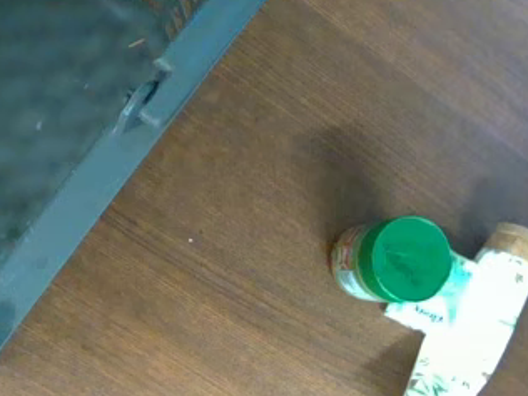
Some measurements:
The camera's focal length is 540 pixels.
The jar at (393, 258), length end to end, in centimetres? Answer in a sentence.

The longest side of the jar at (393, 258) is approximately 9.5 cm.

